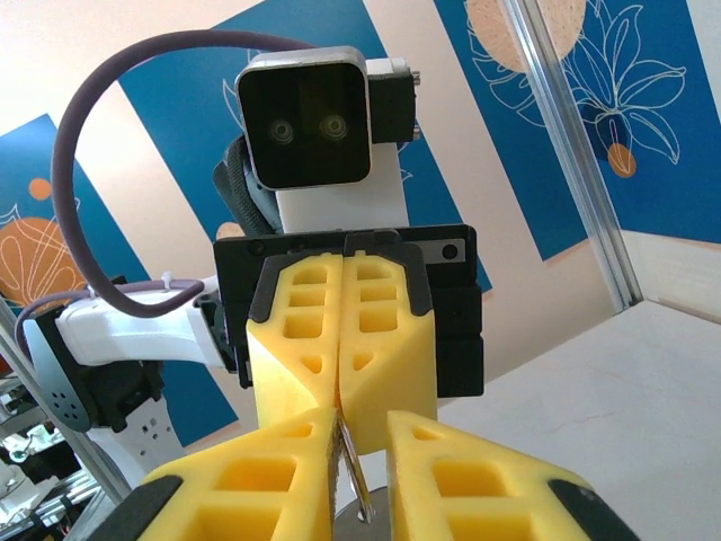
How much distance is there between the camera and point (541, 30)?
0.733m

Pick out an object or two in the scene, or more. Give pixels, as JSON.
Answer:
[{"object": "keyring", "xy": [352, 475]}]

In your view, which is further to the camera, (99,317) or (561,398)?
(561,398)

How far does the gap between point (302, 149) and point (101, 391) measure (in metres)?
0.366

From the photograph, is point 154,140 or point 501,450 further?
point 154,140

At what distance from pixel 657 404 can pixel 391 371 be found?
2.055ft

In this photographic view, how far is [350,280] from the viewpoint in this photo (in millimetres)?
133

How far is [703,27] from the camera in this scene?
49.1cm

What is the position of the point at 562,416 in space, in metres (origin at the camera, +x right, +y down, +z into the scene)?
(0.294, 0.210, 0.633)

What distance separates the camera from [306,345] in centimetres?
10.8

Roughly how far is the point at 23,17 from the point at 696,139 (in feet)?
3.222

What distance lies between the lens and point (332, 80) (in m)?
0.143

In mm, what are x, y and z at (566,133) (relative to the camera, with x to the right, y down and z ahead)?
(365, -240, 771)

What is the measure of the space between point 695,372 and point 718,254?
171 mm

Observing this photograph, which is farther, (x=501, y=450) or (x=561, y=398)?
(x=561, y=398)

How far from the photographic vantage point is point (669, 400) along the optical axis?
1.871 feet

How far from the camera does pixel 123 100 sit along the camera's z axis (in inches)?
28.03

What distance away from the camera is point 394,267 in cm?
13.7
